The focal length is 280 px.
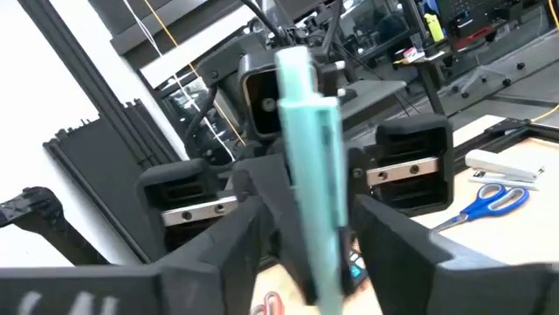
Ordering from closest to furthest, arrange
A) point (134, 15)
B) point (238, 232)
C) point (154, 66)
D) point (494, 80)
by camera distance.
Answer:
point (238, 232), point (494, 80), point (134, 15), point (154, 66)

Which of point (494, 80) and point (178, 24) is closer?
point (494, 80)

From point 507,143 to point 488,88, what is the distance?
9.533ft

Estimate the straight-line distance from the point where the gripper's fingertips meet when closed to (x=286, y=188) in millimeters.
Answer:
30

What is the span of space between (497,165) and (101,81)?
75.7 centimetres

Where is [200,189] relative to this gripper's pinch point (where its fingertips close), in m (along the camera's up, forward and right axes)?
(0.001, 0.049, -0.058)

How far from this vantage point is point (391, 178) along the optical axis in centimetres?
14.7

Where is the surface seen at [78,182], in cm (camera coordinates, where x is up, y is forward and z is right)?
(-23.2, 258.8, -191.4)

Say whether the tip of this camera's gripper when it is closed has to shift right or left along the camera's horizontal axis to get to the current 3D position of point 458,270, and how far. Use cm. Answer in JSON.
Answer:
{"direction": "right", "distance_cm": 2.2}

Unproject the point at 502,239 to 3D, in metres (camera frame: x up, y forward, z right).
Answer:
(-0.122, 0.416, 0.323)

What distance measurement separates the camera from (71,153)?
102.16 inches

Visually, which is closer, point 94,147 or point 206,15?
point 94,147

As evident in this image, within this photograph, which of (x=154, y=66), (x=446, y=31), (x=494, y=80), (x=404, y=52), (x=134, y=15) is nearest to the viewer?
(x=446, y=31)

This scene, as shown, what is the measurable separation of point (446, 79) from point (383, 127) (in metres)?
3.809

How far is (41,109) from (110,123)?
2.986 meters

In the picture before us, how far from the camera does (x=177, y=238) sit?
16.3 centimetres

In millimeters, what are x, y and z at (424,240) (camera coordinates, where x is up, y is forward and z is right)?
(-20, 68, 34)

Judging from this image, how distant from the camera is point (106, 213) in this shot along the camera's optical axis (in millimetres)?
2610

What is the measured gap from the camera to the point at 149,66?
356.2cm

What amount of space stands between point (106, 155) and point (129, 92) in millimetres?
947

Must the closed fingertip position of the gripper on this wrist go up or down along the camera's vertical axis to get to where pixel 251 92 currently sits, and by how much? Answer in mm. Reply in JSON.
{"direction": "up", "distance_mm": 58}

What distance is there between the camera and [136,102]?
3.286 metres

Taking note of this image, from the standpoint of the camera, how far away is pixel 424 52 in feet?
7.547

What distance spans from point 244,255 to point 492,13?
260.6 cm

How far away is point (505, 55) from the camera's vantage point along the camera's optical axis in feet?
10.396

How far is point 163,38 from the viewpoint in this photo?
3.453 metres

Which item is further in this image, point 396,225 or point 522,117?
point 522,117
